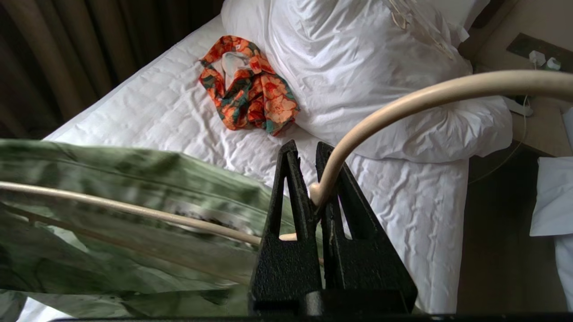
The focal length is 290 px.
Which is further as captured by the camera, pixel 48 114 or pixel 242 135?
pixel 48 114

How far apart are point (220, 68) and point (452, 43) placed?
93.6 centimetres

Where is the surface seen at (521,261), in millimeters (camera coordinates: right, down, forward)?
(1238, 529, 1503)

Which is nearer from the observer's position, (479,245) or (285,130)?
(285,130)

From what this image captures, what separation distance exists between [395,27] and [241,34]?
0.539 metres

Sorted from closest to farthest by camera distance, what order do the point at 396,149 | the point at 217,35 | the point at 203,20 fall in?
1. the point at 396,149
2. the point at 217,35
3. the point at 203,20

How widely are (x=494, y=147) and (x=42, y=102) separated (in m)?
1.944

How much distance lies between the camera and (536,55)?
54.37 inches

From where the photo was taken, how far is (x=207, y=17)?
1.934 meters

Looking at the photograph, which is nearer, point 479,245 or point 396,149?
point 396,149

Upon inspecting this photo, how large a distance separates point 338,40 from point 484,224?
1.510 meters

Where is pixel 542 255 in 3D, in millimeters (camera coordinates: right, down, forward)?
(1237, 455, 1379)

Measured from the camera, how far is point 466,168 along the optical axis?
3.393 feet

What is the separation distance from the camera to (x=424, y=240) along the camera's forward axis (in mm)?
798

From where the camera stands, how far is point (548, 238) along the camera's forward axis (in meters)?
1.245

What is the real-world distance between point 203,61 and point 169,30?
3.222ft

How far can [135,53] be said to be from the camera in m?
1.625

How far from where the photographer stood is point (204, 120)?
36.15 inches

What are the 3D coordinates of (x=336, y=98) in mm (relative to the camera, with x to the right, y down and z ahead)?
(147, -191, 868)

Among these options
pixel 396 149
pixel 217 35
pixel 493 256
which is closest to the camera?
pixel 396 149

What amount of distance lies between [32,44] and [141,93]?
2.578 feet

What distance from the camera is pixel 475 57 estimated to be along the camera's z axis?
147.8 cm

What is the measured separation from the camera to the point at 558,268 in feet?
3.498
